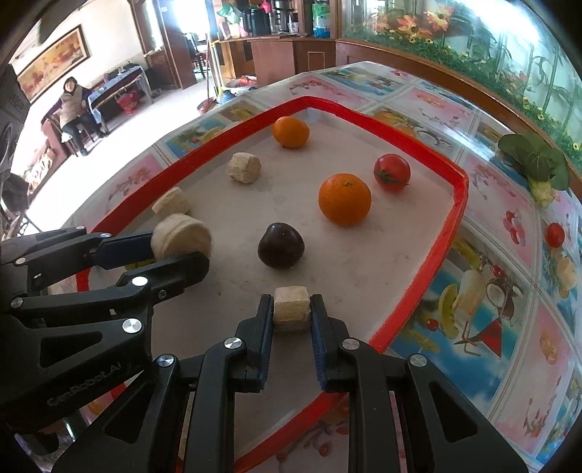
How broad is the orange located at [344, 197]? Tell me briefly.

The orange located at [344, 197] has a width of 4 cm.

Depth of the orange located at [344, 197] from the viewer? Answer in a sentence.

The distance from the camera to the orange located at [344, 197] comes out to 14 cm.

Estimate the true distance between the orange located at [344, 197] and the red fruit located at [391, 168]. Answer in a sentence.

The straight-line distance between the orange located at [344, 197] and the red fruit located at [391, 168] is 5 cm.

